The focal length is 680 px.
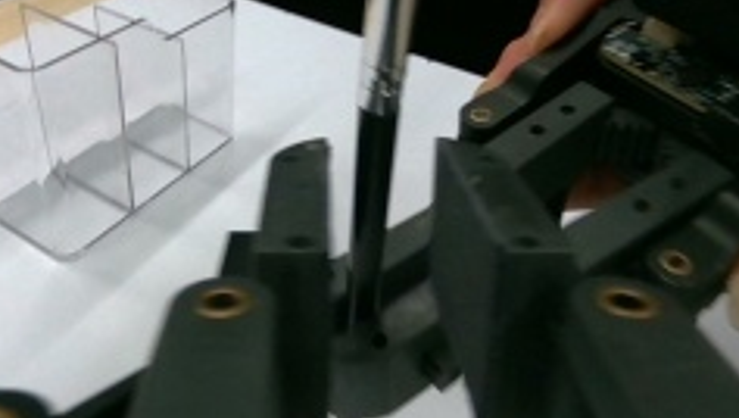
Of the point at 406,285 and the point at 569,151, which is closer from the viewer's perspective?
the point at 406,285

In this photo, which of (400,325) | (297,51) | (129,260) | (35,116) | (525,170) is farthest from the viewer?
(297,51)

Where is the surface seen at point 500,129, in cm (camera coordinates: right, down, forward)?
(3.0, -1.8, 15.5)

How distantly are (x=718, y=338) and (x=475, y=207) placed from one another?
0.28 meters

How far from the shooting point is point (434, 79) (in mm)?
458

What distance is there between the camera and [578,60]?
0.16 meters

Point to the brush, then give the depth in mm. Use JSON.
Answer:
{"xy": [375, 163], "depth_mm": 86}

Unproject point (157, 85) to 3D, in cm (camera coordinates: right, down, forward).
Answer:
(-9.7, -5.6, 30.0)

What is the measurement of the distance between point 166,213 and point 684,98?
253 millimetres

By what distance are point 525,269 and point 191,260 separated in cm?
25.9

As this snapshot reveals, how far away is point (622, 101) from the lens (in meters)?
0.16

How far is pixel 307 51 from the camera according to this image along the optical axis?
472 mm

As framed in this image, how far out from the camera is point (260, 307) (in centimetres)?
6.8

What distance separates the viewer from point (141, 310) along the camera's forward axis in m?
0.29

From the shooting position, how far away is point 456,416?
27.1 cm

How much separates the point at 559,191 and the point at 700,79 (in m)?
0.04

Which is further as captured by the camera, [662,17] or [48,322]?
[48,322]

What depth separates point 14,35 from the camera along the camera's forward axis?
0.28 meters
